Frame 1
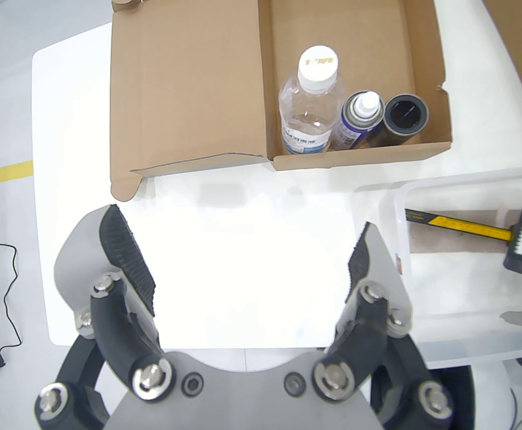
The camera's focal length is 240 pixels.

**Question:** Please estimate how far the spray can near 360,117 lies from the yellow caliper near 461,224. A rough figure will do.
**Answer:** roughly 8 inches

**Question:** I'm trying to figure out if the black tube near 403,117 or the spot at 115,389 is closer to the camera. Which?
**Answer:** the black tube near 403,117

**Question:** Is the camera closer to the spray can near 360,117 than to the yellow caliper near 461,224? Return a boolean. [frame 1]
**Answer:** true

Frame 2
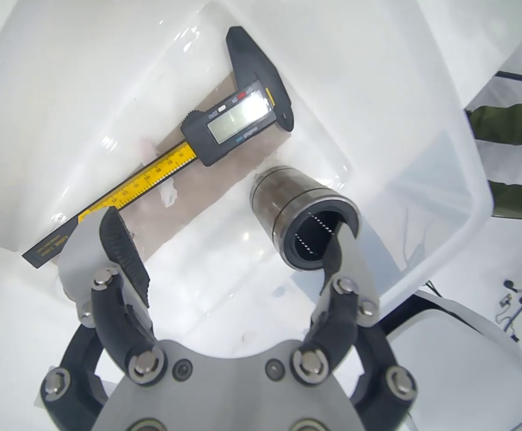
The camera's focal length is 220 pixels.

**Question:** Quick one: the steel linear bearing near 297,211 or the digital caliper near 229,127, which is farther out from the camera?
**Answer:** the digital caliper

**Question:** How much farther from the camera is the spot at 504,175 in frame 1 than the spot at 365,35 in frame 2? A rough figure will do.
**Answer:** 6 inches

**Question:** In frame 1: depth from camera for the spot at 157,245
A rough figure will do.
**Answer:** roughly 16 inches

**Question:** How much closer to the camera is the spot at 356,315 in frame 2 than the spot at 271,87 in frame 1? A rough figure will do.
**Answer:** 10 inches

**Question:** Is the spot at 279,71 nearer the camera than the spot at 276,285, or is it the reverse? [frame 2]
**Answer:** the spot at 279,71

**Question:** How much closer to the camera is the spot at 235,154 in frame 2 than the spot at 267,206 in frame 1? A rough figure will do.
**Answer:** 8 inches

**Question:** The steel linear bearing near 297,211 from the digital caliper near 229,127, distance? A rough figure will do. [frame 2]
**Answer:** roughly 3 inches

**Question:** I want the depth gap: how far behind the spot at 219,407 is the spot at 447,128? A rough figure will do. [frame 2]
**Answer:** roughly 6 inches

